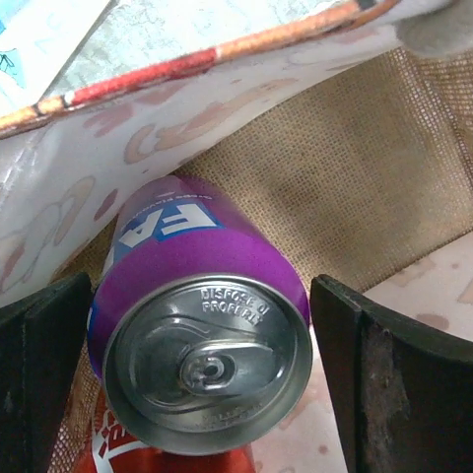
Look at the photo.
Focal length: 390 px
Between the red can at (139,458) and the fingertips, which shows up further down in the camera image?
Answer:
the red can at (139,458)
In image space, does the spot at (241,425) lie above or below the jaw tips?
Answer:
below
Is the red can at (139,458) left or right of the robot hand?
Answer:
left
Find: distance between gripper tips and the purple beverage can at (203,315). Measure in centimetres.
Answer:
5.6 centimetres
